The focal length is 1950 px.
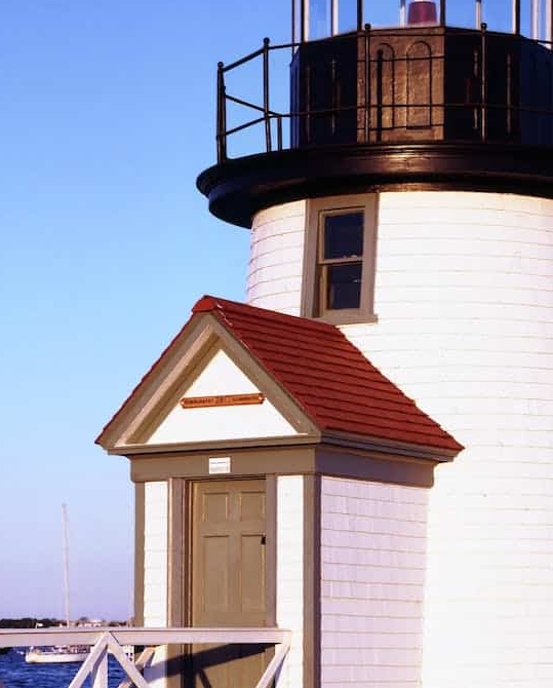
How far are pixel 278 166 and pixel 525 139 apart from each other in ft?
7.55

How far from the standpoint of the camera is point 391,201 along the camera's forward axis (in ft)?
58.1

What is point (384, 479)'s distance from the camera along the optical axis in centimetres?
1669

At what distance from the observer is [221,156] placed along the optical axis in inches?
741

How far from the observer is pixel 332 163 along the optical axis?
17610 mm

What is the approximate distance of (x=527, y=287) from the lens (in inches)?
697

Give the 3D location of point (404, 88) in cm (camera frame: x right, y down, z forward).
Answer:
(118, -234, 1778)

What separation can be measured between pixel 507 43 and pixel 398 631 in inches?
215

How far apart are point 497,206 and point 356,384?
7.21 ft

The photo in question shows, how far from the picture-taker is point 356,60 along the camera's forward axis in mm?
17905

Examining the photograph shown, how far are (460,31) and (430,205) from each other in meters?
1.64

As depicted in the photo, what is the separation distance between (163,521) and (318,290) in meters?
2.71

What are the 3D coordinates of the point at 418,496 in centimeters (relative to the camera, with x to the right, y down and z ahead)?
(125, 134, 1719)

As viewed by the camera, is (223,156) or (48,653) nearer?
(48,653)

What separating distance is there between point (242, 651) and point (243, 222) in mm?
4796

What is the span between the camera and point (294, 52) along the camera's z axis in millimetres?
18565

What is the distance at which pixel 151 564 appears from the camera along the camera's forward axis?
17.1 m

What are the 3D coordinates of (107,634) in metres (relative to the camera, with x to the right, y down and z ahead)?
(-1.26, 2.15, 14.55)

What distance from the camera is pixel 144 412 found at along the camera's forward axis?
16.9m
